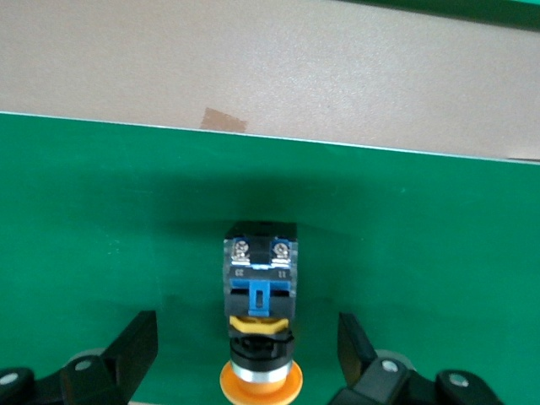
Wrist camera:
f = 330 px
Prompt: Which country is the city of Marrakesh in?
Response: Morocco

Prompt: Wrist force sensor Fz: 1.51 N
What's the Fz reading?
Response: 1.51 N

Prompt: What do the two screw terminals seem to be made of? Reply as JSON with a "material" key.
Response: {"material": "metal"}

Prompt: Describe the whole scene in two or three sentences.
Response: A wrist or gripper camera looks down at a green surface, with a beige area beyond its far edge. A black gripper finger comes in on each side at the bottom, and an electrical switch with blue and yellow parts and an orange end lies between them. A small brown patch shows on the beige area near the green edge.

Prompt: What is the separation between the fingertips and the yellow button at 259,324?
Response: Distance from the fingertips to the yellow button at 259,324: 1.3 in.

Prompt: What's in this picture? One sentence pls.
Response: A push-button switch with an orange end sits on a green surface between two black gripper fingers.

